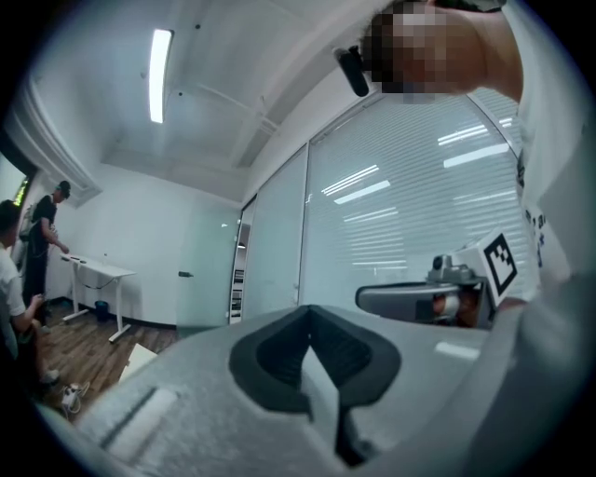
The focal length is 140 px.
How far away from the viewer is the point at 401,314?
0.361ft

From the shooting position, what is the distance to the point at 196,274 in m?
1.888

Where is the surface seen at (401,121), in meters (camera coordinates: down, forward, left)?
(-0.603, 0.520, -0.512)

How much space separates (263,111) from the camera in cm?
157.4

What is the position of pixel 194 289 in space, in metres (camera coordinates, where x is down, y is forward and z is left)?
(0.833, 1.824, 1.733)

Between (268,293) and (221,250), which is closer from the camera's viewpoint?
(268,293)

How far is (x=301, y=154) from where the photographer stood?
1.190m

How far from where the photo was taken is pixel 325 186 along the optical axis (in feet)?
2.820

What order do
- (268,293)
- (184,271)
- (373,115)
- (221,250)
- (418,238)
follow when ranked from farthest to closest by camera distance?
(221,250) → (184,271) → (268,293) → (373,115) → (418,238)

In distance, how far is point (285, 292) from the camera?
92.4cm

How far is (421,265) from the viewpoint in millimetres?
403

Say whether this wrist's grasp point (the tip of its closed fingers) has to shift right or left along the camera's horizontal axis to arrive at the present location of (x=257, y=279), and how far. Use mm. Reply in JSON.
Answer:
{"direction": "left", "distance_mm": 468}

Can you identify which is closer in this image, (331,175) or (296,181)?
(331,175)

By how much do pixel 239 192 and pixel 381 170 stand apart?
9.183 ft

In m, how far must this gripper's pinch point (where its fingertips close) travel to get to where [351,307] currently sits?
0.563

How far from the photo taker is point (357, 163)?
0.706 meters

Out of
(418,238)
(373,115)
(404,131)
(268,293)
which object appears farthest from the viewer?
(268,293)

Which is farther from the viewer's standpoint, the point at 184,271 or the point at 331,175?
the point at 184,271

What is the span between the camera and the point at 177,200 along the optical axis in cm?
185.7

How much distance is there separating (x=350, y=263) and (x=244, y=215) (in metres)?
2.519

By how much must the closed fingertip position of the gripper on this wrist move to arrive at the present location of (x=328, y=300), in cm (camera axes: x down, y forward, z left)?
(26.8, 55.8, -11.6)

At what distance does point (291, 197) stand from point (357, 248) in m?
0.738

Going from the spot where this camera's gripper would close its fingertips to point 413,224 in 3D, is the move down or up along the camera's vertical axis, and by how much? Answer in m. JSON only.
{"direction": "up", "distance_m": 0.098}

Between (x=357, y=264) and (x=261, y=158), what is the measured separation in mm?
2519

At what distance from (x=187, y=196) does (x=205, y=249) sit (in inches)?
38.78

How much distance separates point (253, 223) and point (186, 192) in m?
1.513

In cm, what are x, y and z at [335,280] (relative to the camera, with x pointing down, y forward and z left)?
(21.7, 66.4, -15.7)
